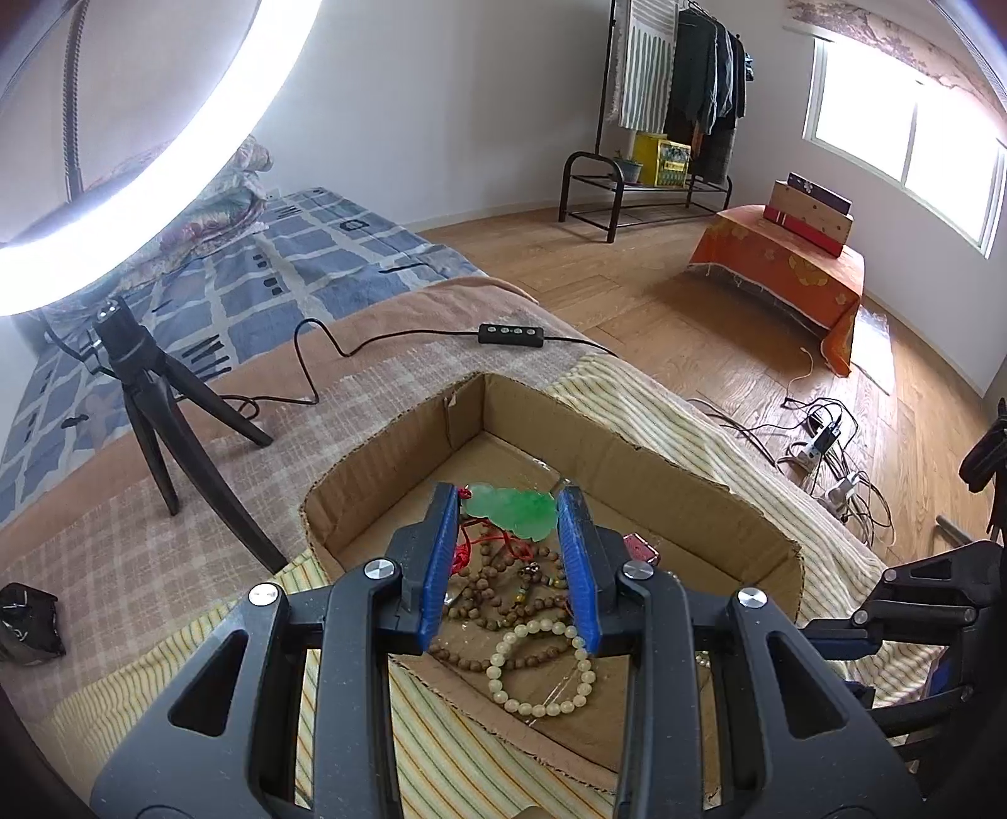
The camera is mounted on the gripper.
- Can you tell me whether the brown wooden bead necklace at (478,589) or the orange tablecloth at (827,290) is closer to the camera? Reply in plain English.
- Between the brown wooden bead necklace at (478,589) and the orange tablecloth at (827,290), the one that comes first in depth is the brown wooden bead necklace.
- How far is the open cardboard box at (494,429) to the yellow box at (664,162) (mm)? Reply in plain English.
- As the crow flies, the open cardboard box at (494,429) to the yellow box at (664,162) is 2012 millimeters.
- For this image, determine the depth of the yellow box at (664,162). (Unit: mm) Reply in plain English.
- Along the camera's viewing axis, the yellow box at (664,162) is 1631 millimeters out.
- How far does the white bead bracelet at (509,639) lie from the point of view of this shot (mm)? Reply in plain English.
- In this image, the depth of the white bead bracelet at (509,639) is roughly 184 millimeters.
